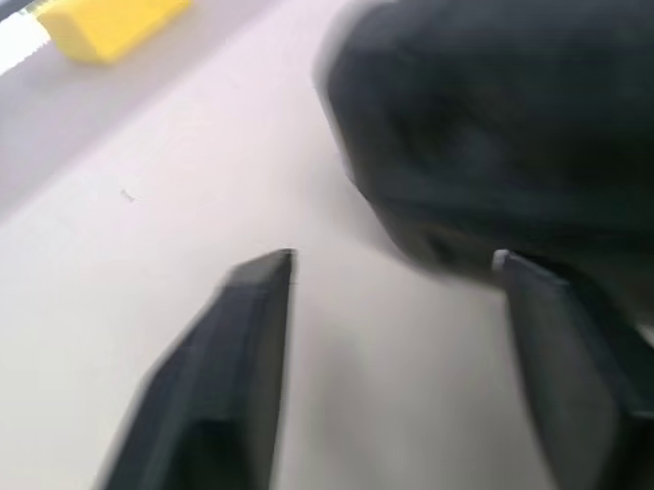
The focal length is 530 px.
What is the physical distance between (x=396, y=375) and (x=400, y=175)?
4.4 cm

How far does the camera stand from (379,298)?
0.131 meters

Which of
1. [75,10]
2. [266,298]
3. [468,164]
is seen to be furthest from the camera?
[75,10]

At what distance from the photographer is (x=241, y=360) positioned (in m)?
0.068

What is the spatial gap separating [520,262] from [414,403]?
0.110 ft

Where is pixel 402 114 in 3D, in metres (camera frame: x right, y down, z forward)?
(0.016, -0.027, 0.110)

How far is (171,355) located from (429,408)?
51 millimetres

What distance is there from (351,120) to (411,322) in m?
0.048

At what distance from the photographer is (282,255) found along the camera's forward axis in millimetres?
109

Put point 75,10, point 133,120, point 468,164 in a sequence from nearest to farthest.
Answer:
point 468,164
point 133,120
point 75,10

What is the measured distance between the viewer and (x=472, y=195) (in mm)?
106

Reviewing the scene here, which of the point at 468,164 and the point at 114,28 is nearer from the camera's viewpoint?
the point at 468,164

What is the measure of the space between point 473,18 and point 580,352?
0.067m

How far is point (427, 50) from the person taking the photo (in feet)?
0.339

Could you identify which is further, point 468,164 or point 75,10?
point 75,10

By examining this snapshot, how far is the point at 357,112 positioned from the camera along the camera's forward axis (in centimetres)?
11.7

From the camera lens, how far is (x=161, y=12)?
407 mm

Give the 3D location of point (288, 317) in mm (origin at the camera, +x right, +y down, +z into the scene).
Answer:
(-7, 14, 104)

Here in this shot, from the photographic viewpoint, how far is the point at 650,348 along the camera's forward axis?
0.226 feet

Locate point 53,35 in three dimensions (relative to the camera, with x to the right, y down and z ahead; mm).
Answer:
(-205, -157, 404)

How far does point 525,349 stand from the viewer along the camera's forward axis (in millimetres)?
90

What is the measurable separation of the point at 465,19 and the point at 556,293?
5.7cm
